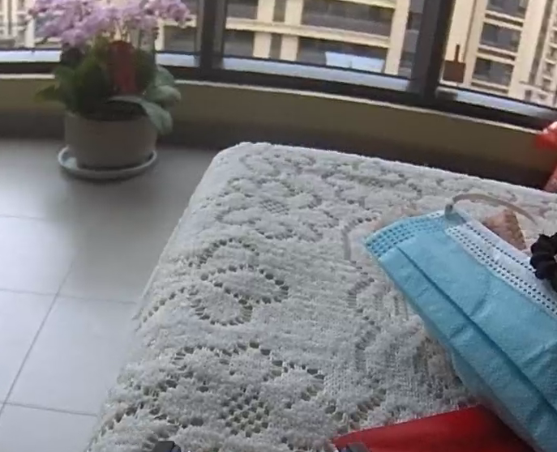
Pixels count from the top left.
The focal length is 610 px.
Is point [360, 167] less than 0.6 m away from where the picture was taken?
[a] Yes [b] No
a

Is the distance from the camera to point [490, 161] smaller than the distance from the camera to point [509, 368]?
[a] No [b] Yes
a

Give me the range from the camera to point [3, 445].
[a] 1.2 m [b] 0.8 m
b

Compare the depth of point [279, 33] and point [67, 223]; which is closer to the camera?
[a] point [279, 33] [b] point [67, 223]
b

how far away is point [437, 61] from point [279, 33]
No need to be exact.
0.5 m

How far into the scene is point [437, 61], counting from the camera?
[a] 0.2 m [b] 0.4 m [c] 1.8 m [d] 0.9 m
c

